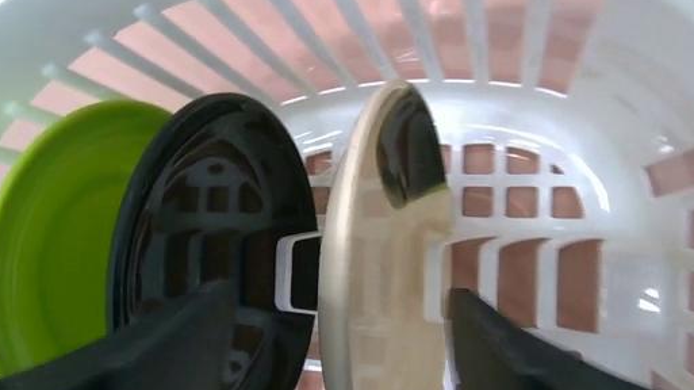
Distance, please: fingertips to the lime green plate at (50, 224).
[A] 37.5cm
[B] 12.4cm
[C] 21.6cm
B
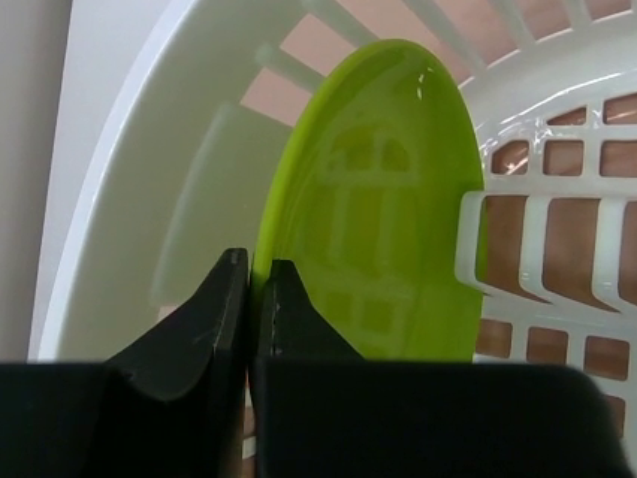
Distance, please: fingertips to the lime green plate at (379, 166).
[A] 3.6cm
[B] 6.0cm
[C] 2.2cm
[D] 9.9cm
B
